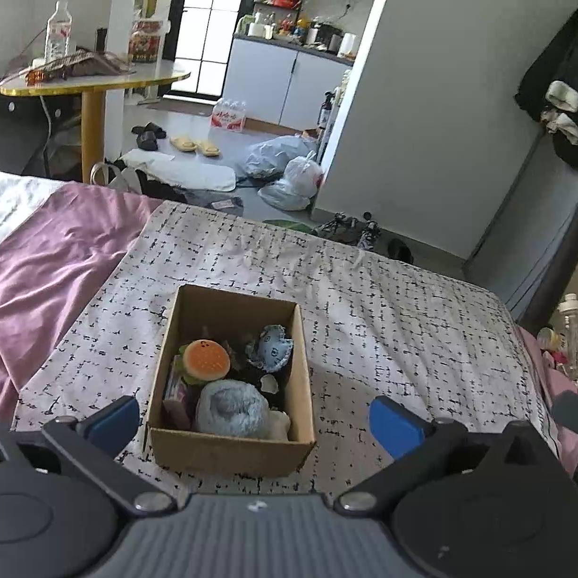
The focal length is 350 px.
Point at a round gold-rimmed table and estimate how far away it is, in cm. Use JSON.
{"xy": [91, 83], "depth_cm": 58.0}
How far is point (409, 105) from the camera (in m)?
1.19
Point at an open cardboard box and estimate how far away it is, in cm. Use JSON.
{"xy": [232, 453], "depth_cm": 30.4}
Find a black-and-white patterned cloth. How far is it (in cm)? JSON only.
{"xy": [379, 330], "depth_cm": 57.2}
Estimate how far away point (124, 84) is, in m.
0.61
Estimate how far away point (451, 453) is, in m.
0.08
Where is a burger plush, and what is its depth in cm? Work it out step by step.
Location: (206, 361)
Opposite edges: (204, 339), (208, 382)
Size in the image = √((208 - 204)² + (382 - 339)²) = 43 px
True size ≈ 4.7 cm
Depth = focal length × true size / size in the image = 350 × 4.7 / 43 = 38.3 cm
